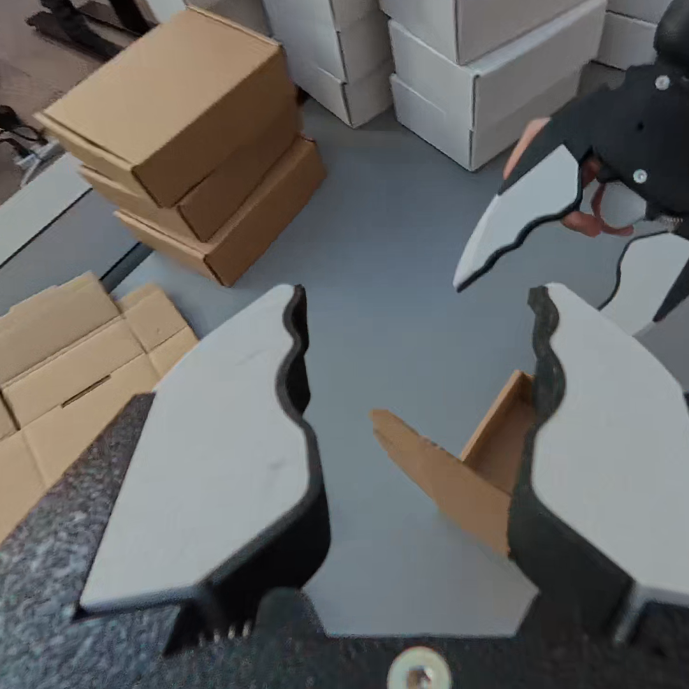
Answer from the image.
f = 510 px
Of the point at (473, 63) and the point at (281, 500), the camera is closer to the point at (281, 500).
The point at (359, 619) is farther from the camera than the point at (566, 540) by 10.3in.
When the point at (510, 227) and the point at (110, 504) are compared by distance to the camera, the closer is the point at (110, 504).
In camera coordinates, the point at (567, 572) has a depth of 2.6in.
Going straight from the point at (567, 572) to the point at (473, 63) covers 16.1in.
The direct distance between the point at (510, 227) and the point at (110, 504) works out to 9.1in.
